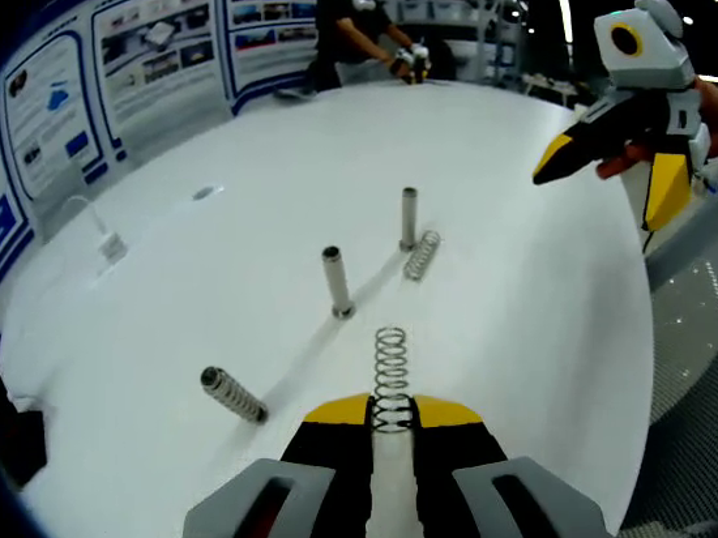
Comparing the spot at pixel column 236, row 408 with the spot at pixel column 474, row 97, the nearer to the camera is the spot at pixel column 236, row 408.
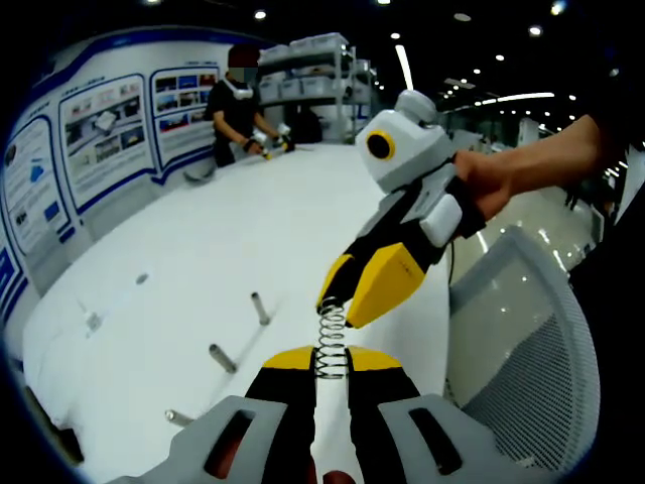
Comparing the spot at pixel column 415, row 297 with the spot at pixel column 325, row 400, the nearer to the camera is the spot at pixel column 325, row 400.
